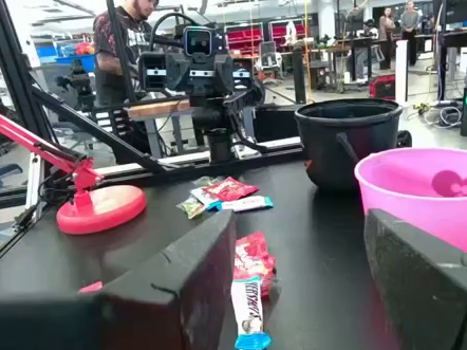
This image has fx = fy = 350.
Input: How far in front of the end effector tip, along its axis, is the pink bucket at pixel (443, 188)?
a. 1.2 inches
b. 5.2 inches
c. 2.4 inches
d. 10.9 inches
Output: d. 10.9 inches
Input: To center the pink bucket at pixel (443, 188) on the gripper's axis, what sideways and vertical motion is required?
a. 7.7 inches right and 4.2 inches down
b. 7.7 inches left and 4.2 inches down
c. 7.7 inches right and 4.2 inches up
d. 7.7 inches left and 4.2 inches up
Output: a. 7.7 inches right and 4.2 inches down
